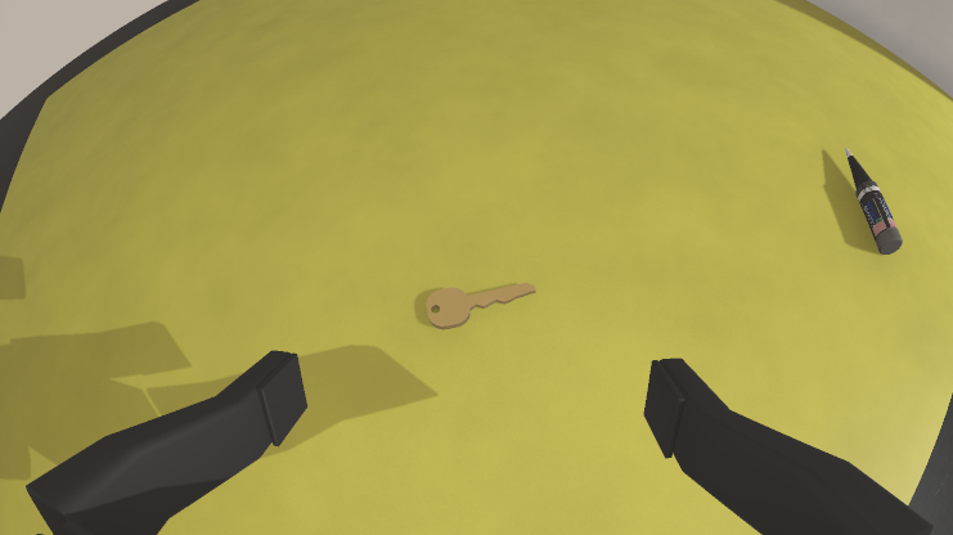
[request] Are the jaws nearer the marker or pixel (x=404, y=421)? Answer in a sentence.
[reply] I'd say pixel (x=404, y=421).
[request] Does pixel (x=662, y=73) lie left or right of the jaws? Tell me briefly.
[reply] Easy: right.
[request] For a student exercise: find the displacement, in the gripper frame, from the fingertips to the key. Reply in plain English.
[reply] 0.8 cm left, 0.2 cm up and 6.9 cm forward in the gripper frame.
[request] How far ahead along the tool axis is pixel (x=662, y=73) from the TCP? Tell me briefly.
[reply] Something like 21.1 cm.
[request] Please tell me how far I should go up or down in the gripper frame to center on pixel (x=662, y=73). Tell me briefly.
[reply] A correction of 12.9 cm up.
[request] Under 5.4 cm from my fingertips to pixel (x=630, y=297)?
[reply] no
